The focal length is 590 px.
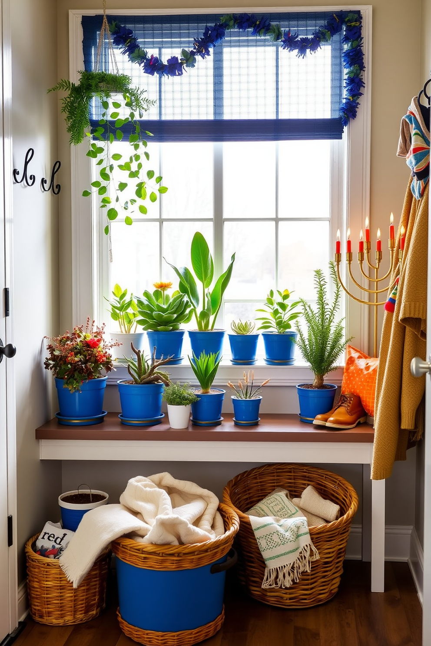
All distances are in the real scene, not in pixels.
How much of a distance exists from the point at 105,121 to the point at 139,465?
164 cm

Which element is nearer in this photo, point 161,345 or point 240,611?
point 240,611

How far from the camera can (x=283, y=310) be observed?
283 centimetres

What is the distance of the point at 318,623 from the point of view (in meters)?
2.23

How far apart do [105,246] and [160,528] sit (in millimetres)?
1483

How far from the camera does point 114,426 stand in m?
2.57

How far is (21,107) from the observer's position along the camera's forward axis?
2.33 metres

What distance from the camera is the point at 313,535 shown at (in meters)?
2.29

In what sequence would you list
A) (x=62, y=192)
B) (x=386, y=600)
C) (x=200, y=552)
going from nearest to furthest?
(x=200, y=552), (x=386, y=600), (x=62, y=192)

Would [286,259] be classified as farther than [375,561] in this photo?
Yes

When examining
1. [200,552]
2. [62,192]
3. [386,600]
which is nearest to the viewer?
[200,552]

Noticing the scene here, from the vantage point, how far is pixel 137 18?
9.09 feet

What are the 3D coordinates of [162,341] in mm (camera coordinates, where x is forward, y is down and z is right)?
(2773, 85, -250)

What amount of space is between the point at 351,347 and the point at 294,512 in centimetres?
79

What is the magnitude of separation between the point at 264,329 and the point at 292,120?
1.01 m

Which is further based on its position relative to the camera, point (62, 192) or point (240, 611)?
point (62, 192)

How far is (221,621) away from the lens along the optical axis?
86.7 inches

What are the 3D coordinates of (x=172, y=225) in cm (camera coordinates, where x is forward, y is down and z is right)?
(298, -50, -22)

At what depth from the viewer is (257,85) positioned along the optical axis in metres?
2.79

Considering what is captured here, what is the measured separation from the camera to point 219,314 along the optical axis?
9.70 ft

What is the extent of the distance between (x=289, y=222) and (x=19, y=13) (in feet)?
4.88

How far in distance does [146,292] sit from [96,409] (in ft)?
1.97

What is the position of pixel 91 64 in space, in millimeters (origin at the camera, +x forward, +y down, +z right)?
(2791, -1234, -588)
